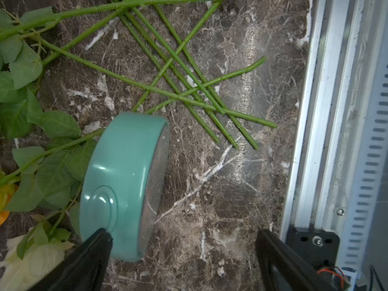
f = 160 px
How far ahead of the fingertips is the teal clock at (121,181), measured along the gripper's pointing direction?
approx. 2.4 cm

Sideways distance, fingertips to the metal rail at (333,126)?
right 20.5 cm

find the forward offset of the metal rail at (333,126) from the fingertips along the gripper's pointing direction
approx. 14.6 cm

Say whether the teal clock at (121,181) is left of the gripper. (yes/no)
yes

